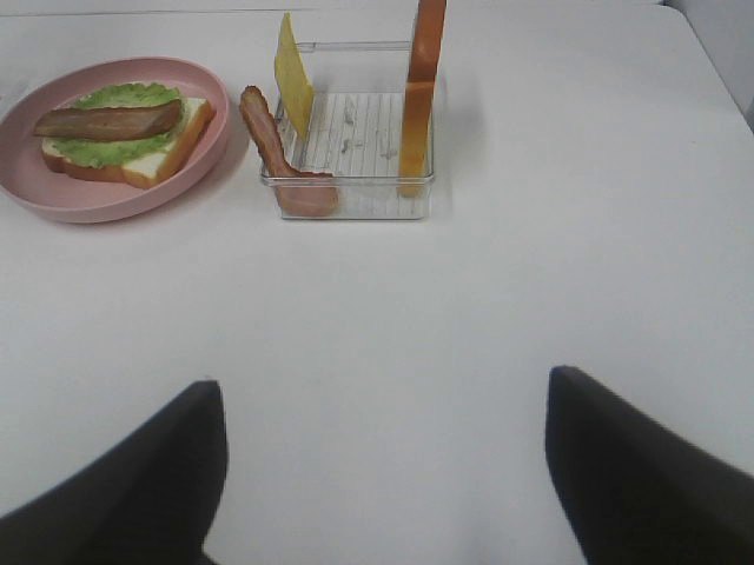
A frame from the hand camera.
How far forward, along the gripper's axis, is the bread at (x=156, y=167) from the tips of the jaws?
0.383 m

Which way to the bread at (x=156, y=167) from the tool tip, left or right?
left

